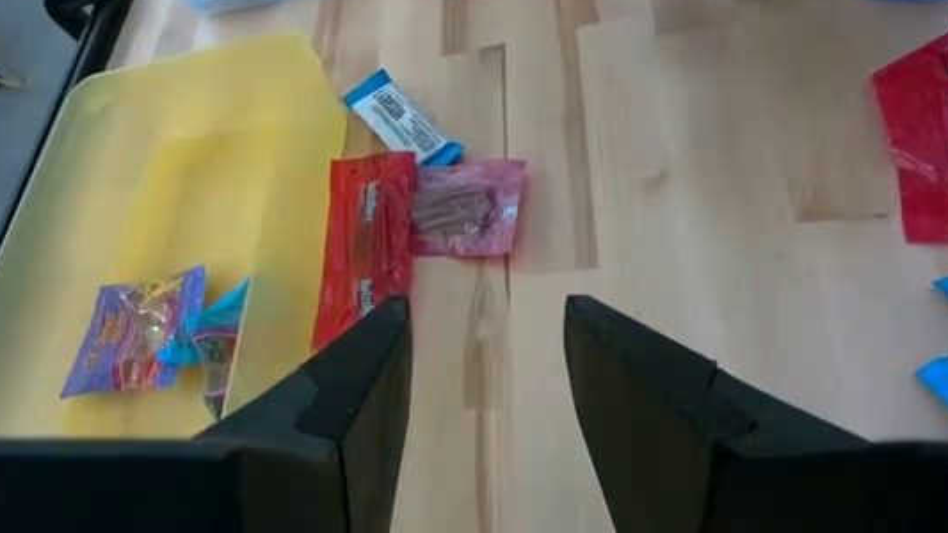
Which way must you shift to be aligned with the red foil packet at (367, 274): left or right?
left
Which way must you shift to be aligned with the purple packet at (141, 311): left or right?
left
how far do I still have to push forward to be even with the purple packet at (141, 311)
20.2 cm
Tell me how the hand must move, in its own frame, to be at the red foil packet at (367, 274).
4.8 cm left; 7.6 cm down; 17.9 cm forward
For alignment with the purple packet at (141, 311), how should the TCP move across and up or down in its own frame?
18.5 cm left; 11.2 cm down
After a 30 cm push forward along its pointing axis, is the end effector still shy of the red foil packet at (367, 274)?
no
